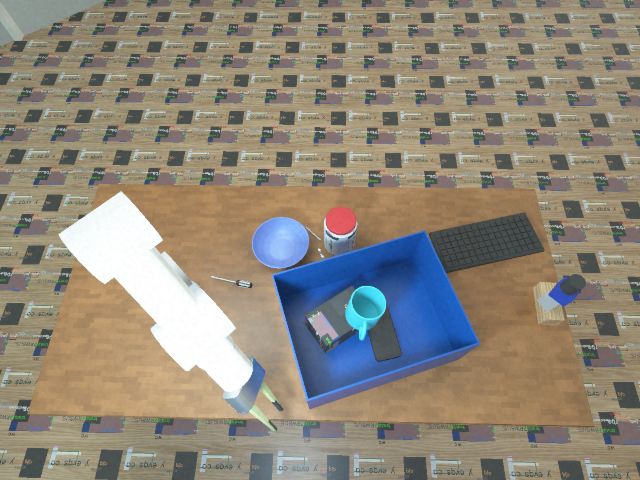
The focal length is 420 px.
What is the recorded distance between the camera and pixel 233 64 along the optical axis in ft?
8.874

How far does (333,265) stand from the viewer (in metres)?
1.073

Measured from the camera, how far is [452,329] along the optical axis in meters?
1.060

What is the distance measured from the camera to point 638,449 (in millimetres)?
1684

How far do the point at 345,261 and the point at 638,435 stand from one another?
61.32 inches

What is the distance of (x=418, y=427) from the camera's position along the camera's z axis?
1.730 meters

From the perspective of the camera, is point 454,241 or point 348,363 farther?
point 454,241

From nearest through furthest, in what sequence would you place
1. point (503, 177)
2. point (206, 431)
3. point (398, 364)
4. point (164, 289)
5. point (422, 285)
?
point (164, 289) → point (398, 364) → point (422, 285) → point (206, 431) → point (503, 177)

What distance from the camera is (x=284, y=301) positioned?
1160 millimetres

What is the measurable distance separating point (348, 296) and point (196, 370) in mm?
432

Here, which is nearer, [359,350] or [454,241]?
[359,350]

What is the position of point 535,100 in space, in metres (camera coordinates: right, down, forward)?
(1.291, -0.836, 2.536)

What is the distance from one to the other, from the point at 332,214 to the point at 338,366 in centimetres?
39.2

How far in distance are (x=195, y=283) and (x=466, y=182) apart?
1.644 metres

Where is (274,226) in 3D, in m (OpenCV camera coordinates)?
(-0.133, -0.040, 1.240)

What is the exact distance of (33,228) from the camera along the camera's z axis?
7.133 feet

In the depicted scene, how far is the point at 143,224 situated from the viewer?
26.11 inches
